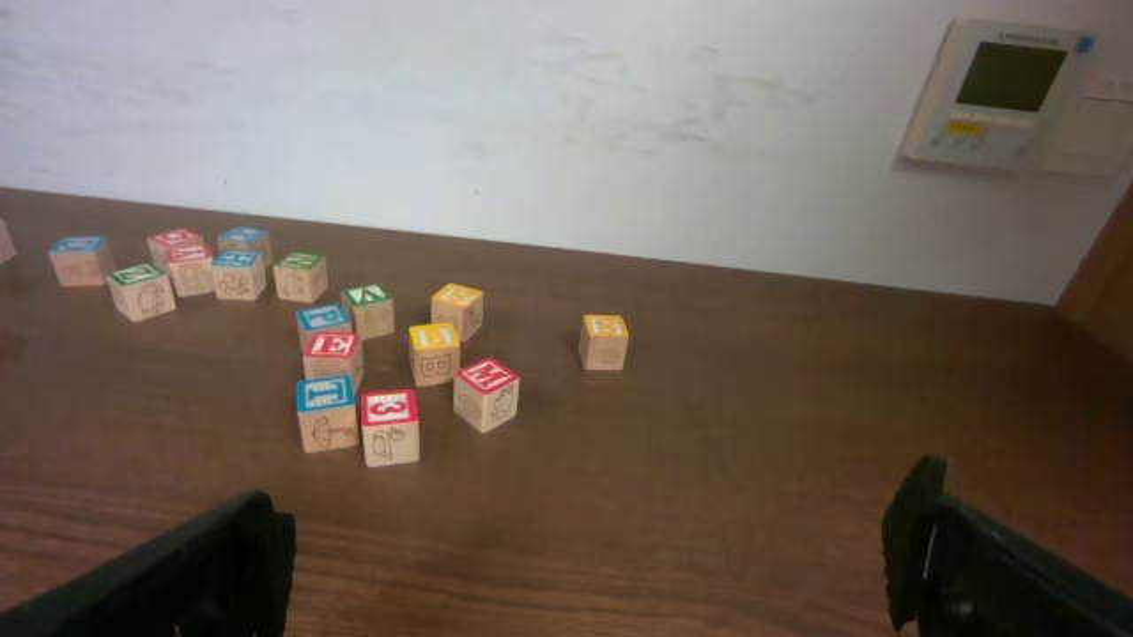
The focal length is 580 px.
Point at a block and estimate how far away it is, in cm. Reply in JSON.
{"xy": [485, 386], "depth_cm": 35.2}
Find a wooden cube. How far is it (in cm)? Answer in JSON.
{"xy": [328, 416], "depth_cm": 32.0}
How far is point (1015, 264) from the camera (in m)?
0.614
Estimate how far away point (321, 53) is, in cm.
53.4
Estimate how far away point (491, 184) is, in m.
0.592
